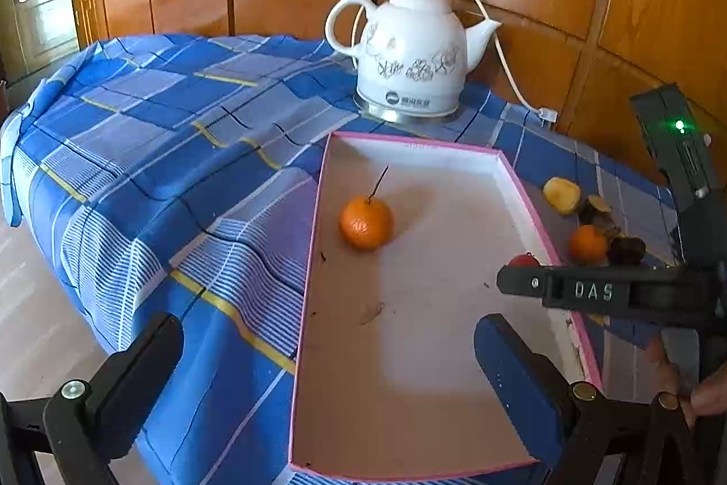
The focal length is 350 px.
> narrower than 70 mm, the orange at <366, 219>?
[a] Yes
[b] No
a
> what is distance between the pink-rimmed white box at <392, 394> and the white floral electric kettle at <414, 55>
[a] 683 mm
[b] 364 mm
b
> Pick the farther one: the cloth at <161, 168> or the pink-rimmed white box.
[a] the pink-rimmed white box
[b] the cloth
b
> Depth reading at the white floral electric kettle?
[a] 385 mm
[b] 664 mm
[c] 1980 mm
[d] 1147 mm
a
